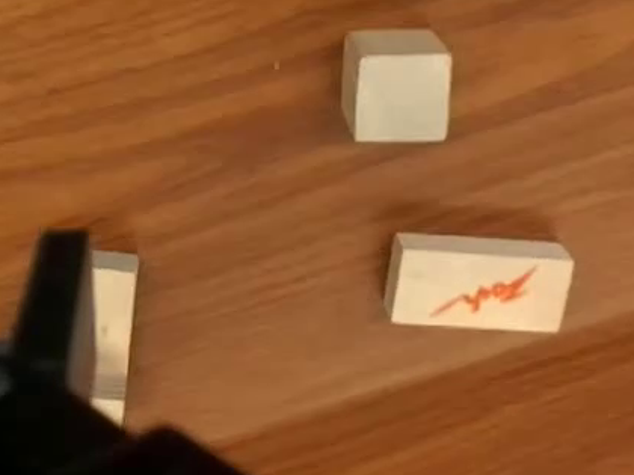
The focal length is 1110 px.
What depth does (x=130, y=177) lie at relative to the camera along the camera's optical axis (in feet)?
1.236

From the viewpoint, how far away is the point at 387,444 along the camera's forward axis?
1.430ft

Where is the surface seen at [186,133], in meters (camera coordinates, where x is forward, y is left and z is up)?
(0.372, 0.045, 0.035)

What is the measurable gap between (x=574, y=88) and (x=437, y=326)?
10.0 centimetres

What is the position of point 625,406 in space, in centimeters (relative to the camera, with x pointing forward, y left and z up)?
(43.9, -11.5, -6.3)

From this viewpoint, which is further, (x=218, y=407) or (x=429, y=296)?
(x=218, y=407)

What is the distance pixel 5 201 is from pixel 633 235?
22.2 centimetres

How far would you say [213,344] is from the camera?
16.09 inches

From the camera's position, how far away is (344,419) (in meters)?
0.429

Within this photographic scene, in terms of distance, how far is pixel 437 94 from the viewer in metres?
0.354

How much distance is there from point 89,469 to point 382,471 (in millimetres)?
357

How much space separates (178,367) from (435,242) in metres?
0.105

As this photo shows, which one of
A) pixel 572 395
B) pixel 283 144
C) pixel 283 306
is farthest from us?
pixel 572 395

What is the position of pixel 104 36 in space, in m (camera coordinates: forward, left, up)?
(0.354, 0.070, 0.066)

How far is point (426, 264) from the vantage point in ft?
1.257

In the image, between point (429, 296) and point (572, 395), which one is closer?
point (429, 296)

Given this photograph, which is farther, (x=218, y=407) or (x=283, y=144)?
(x=218, y=407)

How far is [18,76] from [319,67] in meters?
0.100

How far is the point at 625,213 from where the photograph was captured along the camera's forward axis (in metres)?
0.403

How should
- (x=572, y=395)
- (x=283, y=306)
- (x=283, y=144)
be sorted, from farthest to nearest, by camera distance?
(x=572, y=395)
(x=283, y=306)
(x=283, y=144)

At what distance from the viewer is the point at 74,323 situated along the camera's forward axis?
0.128m

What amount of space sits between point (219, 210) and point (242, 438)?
0.095 meters

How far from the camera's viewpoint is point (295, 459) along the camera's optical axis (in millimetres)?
434
